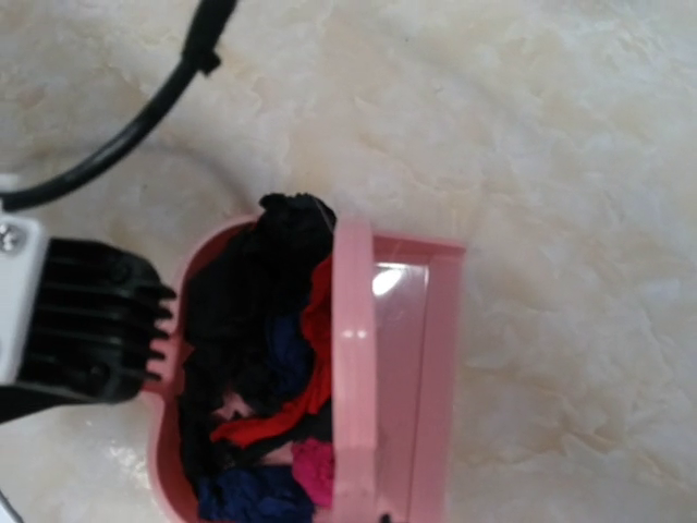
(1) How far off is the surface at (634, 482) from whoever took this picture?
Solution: 0.23 meters
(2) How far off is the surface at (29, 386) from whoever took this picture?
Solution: 0.10 meters
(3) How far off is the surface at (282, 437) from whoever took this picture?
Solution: 0.21 meters
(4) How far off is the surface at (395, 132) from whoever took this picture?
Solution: 0.28 meters
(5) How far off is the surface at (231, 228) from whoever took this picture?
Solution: 0.23 meters
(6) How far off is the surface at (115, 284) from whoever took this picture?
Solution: 0.11 meters
